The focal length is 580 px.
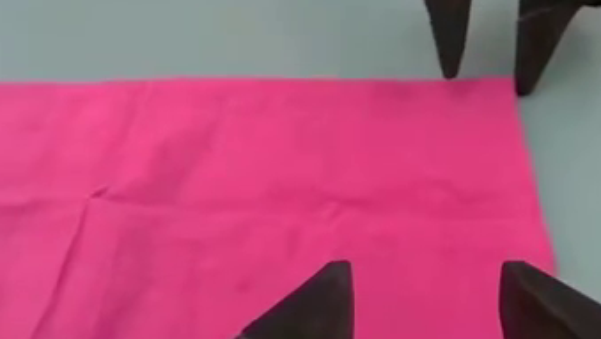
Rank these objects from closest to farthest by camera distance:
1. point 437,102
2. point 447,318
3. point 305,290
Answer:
point 305,290
point 447,318
point 437,102

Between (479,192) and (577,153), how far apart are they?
2.57 inches

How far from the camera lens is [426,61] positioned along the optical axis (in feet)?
1.23

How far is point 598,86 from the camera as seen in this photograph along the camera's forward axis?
0.34 metres

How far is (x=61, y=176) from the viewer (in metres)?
0.32

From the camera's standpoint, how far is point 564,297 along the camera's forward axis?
82mm

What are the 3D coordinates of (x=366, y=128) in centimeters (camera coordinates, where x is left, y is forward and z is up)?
(-3.9, 33.1, 2.3)

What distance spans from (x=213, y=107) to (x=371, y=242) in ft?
0.47

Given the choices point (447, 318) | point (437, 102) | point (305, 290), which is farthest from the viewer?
point (437, 102)

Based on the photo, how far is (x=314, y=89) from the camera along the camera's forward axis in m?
0.36

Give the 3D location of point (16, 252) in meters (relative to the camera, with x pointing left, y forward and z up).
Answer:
(0.131, 0.284, -0.039)

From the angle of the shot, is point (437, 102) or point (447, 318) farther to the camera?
point (437, 102)

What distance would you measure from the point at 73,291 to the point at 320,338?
21.5cm

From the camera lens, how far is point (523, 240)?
26.0 centimetres

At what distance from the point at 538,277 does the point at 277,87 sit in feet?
0.95

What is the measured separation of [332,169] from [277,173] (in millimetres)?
29

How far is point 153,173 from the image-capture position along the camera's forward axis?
318 millimetres

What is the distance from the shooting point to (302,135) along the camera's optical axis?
1.088ft

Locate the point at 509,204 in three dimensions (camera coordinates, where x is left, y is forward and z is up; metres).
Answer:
(-0.105, 0.277, -0.018)

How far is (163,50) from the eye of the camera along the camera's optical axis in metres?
0.41

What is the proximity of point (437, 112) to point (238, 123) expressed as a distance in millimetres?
117

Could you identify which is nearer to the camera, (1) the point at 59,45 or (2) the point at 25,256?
(2) the point at 25,256

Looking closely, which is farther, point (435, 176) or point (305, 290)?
point (435, 176)
